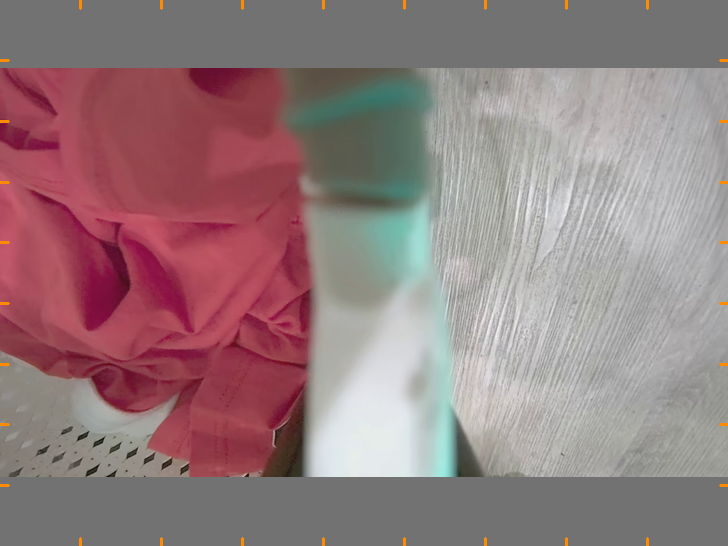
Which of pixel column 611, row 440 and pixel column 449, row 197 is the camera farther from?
pixel column 611, row 440
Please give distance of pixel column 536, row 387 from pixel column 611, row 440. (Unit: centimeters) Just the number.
8.4
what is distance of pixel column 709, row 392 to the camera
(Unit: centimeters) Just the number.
24.4
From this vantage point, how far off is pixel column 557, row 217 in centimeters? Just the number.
22.2
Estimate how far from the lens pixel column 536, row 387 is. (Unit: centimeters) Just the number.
27.5
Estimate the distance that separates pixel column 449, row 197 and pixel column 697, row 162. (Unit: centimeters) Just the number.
15.2
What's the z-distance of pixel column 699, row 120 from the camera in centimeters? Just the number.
17.8
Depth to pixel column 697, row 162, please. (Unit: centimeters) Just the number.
18.7
